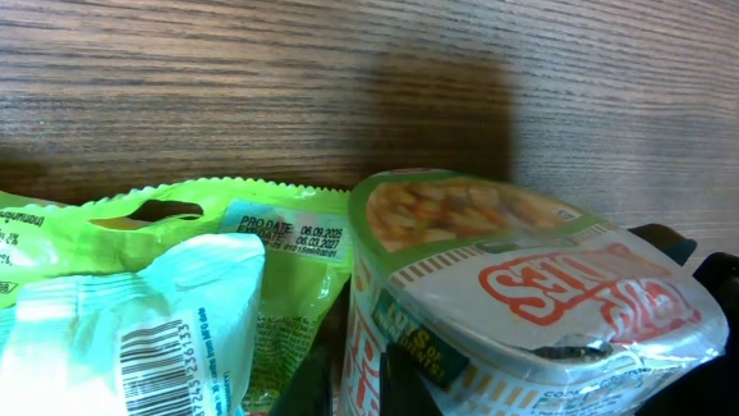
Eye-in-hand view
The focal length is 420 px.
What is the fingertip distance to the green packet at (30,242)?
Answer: 77 mm
